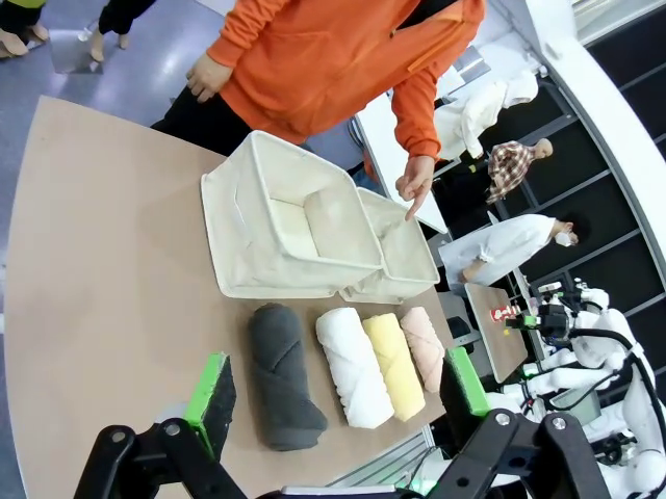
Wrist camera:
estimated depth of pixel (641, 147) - 303.2 centimeters
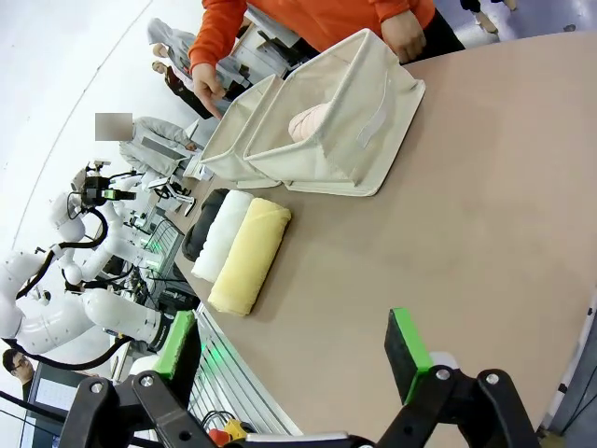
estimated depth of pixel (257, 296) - 59.2 centimeters
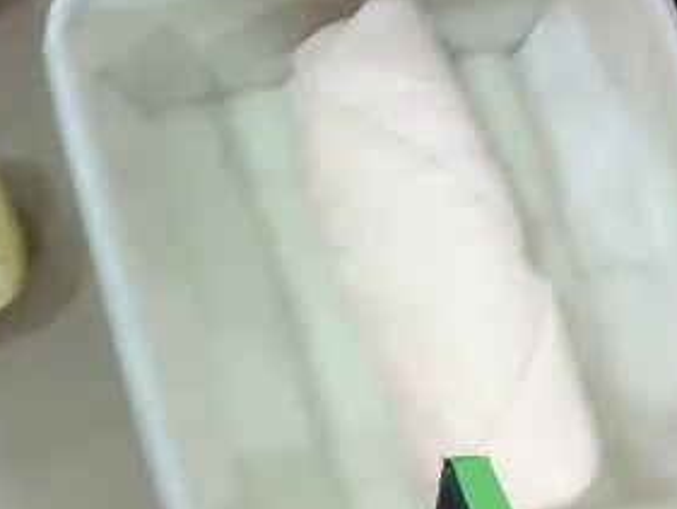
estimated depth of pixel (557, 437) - 33.5 centimeters
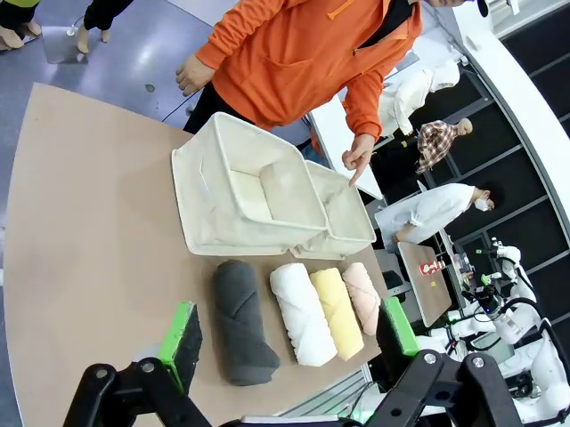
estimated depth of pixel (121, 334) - 37.9 centimeters
